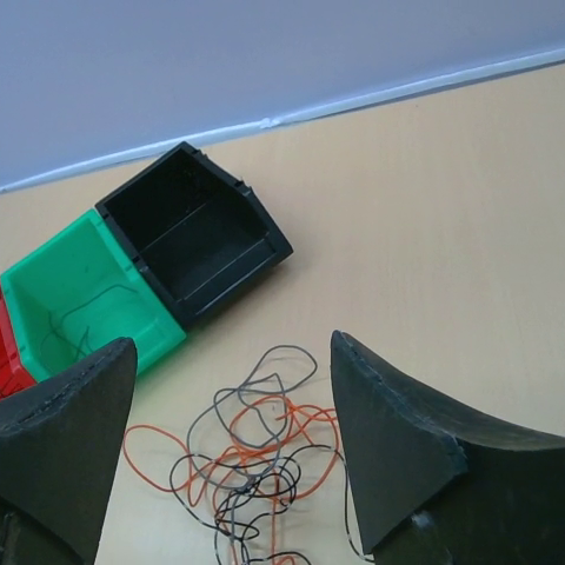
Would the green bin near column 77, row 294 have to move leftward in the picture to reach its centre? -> No.
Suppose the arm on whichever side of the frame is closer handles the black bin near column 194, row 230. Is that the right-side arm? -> No.
